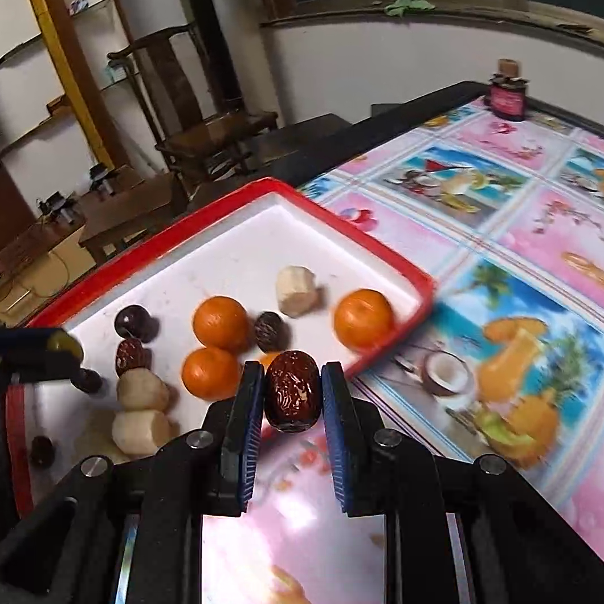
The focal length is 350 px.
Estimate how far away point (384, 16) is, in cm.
110.1
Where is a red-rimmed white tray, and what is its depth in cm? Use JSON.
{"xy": [231, 248], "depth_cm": 30.3}
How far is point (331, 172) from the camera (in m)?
0.368
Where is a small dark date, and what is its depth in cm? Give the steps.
Location: (294, 384)
Edges: (293, 350), (293, 432)
Apparent size = 432 - 350 = 82 px
Real size ≈ 2.9 cm
Distance = focal length · real size / apparent size = 350 · 2.9 / 82 = 12.4 cm
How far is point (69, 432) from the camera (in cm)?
20.0
